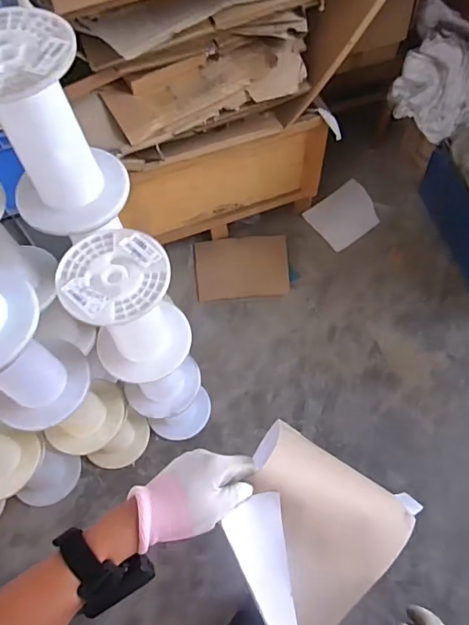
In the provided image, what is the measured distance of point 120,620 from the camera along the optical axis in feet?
4.443

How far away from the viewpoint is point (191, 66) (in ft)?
4.799

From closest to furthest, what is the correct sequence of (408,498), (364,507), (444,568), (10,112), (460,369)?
(364,507) < (408,498) < (10,112) < (444,568) < (460,369)

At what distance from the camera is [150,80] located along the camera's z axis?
4.666 ft

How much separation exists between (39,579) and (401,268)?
1828mm

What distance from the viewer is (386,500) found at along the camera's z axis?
0.599 m

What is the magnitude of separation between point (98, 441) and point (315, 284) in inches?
40.45

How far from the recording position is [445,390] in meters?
1.607

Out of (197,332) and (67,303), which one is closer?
(67,303)

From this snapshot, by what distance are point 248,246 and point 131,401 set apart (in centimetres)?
90.3

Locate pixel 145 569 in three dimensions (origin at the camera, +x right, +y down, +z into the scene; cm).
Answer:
(-8.8, 25.6, 43.3)

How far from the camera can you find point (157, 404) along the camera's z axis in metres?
1.298

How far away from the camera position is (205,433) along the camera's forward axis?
5.107 feet

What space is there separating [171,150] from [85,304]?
82.7 cm

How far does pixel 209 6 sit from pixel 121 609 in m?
1.762

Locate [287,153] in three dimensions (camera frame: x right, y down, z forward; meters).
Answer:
(0.201, -0.583, 1.712)

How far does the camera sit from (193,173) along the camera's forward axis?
161.0 centimetres

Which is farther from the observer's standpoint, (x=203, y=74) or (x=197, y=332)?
(x=197, y=332)

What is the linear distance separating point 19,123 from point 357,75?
168.2 cm

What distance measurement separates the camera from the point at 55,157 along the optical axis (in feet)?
2.727

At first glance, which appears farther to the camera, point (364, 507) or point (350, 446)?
point (350, 446)

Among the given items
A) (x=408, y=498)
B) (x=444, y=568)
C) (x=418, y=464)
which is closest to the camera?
(x=408, y=498)

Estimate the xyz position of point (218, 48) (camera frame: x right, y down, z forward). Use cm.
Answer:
(-4.6, -79.3, 143.2)
